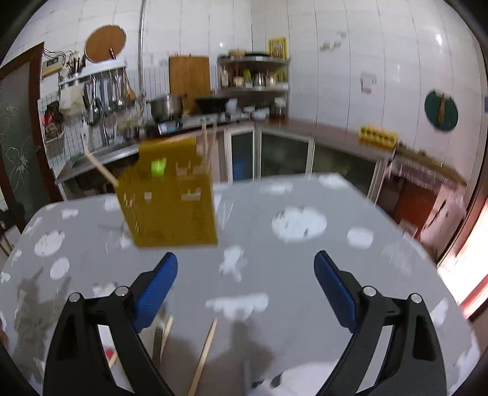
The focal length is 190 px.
distance between the holder at (171,210) and the surface at (277,197): 25.1 centimetres
the holder at (171,210) minus the loose chopstick at (205,353) depth: 11.0 centimetres
estimated 3D distance, the surface at (274,203) to the loose chopstick at (205,353): 32.2 centimetres
the surface at (277,197) depth from viewpoint: 43.2 centimetres
the surface at (391,180) ↔ the surface at (259,253) distance: 153.8 centimetres
depth reading for the surface at (274,203): 40.9 centimetres
distance camera to the surface at (391,180): 121.4 centimetres
